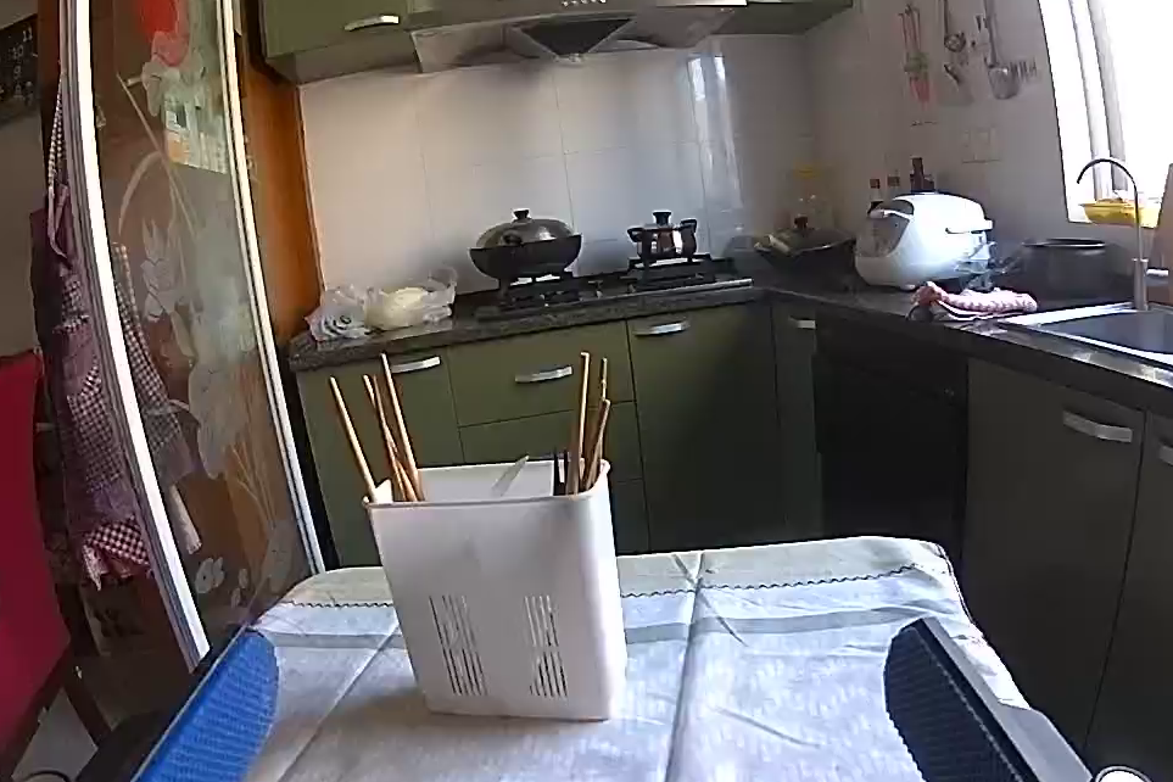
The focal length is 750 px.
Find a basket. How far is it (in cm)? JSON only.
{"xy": [501, 577], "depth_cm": 42.9}
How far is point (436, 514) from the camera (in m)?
0.424
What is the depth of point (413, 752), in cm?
43.8
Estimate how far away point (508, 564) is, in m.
0.425
